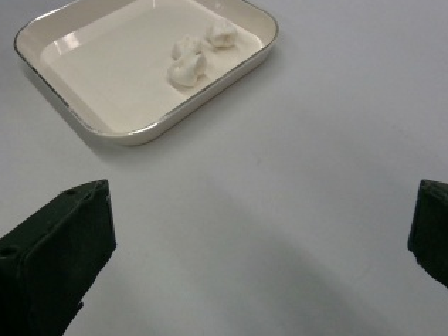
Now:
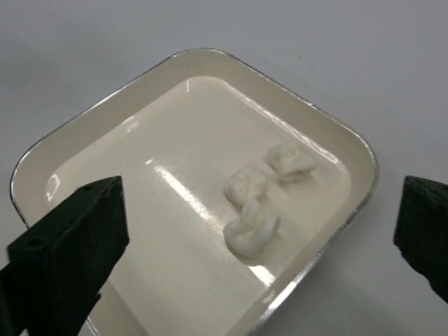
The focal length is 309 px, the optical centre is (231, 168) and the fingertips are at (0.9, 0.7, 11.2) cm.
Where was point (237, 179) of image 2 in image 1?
[180, 39]
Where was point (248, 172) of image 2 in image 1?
[188, 36]
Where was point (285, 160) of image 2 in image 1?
[215, 29]
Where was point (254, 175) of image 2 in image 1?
[192, 37]
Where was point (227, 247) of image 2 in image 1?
[169, 82]
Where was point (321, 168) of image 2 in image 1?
[244, 42]
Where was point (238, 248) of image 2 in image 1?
[175, 77]
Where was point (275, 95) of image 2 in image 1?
out of view
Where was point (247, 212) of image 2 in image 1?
[183, 55]
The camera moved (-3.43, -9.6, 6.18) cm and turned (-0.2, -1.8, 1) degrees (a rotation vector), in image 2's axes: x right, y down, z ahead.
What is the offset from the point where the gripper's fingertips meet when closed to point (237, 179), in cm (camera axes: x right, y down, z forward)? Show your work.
Match in image 1: (180, 39)
Lens distortion: small
With the camera's turn undone = (180, 39) rotated by (0.2, 1.8, -1) degrees = (188, 39)
Parallax in y = 39 − 179 = -140 px
Pixels from centre = 39 − 168 = -129 px
Depth = (focal length × move down − pixels from centre × move ahead) / parallax = (309 × (-9.6) − (-129) × 6.18) / (-140) = (-2966.4 − (-797.22)) / (-140) = -2169.18 / (-140) = 15.5 cm
Right of the camera = (x − centre x) × depth / focal length = (237 − 231) × 15.5 / 309 = 0.3 cm
Down from the camera = (y − centre y) × depth / focal length = (179 − 168) × 15.5 / 309 = 0.6 cm
From the fingertips = (right, down, depth) − fingertips = (0.3, 0.6, 15.5) − (0.9, 0.7, 11.2) = (-0.6, -0.1, 4.3) cm
Is that point where the fingertips would close? no
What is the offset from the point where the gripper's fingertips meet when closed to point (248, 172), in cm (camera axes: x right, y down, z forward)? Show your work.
Match in image 1: (188, 36)
Lens distortion: small
With the camera's turn undone = (188, 36) rotated by (0.2, 1.8, -1) degrees = (196, 36)
Parallax in y = 36 − 172 = -136 px
Pixels from centre = 36 − 168 = -132 px
Depth = (focal length × move down − pixels from centre × move ahead) / parallax = (309 × (-9.6) − (-132) × 6.18) / (-136) = (-2966.4 − (-815.76)) / (-136) = -2150.64 / (-136) = 15.8 cm
Right of the camera = (x − centre x) × depth / focal length = (248 − 231) × 15.8 / 309 = 0.9 cm
Down from the camera = (y − centre y) × depth / focal length = (172 − 168) × 15.8 / 309 = 0.2 cm
From the fingertips = (right, down, depth) − fingertips = (0.9, 0.2, 15.8) − (0.9, 0.7, 11.2) = (0.0, -0.5, 4.6) cm
Is that point where the fingertips would close? no
